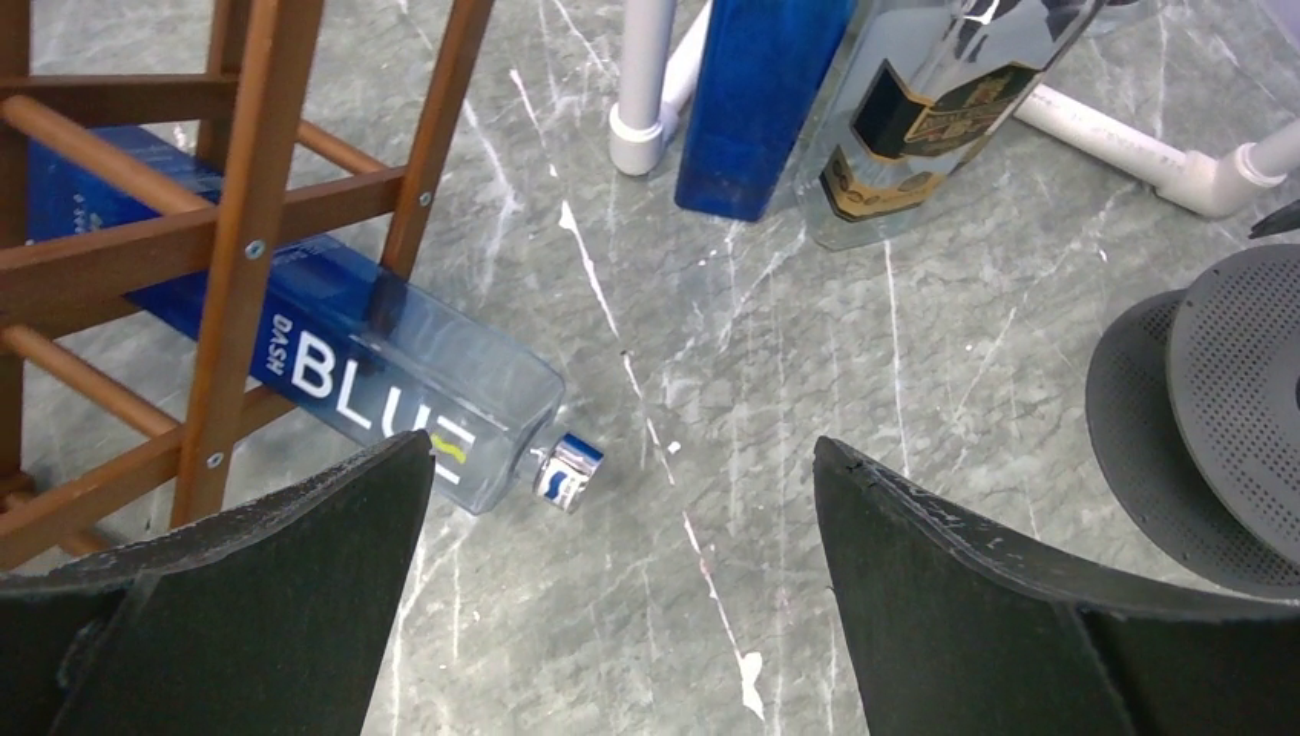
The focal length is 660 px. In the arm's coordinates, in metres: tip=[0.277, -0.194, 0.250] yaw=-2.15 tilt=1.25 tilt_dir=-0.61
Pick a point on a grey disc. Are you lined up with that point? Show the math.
Grey disc: pixel (1234, 338)
Going straight down, the gripper lands at: (595, 553)
Offset right in the image ≈ 0.347 m
Offset up in the image ≈ 0.112 m
Image right, in the arm's axes = (cos(yaw), sin(yaw)) = (cos(-2.15), sin(-2.15)) = (-0.547, -0.837)
Image up, in the arm's axes = (-sin(yaw), cos(yaw)) = (0.837, -0.547)
Move = offset right × image right + offset up × image up = 0.347 × (-0.547, -0.837) + 0.112 × (0.837, -0.547) = (-0.096, -0.352) m
Target = tip + move = (0.277, -0.194) + (-0.096, -0.352) = (0.181, -0.546) m
Length of the move = √((-0.096)² + (-0.352)²) = 0.365 m
Lined up (within 0.02 m)? 0.365 ≥ 0.02, so no
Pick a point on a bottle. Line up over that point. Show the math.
Bottle: pixel (949, 62)
Going straight down, the gripper lands at: (595, 553)
Offset right in the image ≈ 0.137 m
Offset up in the image ≈ 0.184 m
Image right, in the arm's axes = (cos(yaw), sin(yaw)) = (cos(-2.15), sin(-2.15)) = (-0.547, -0.837)
Image up, in the arm's axes = (-sin(yaw), cos(yaw)) = (0.837, -0.547)
Move = offset right × image right + offset up × image up = 0.137 × (-0.547, -0.837) + 0.184 × (0.837, -0.547) = (0.079, -0.215) m
Target = tip + move = (0.277, -0.194) + (0.079, -0.215) = (0.356, -0.409) m
Length of the move = √(0.079² + (-0.215)²) = 0.229 m
Lined up before the move (within 0.02 m)? 0.229 ≥ 0.02, so no
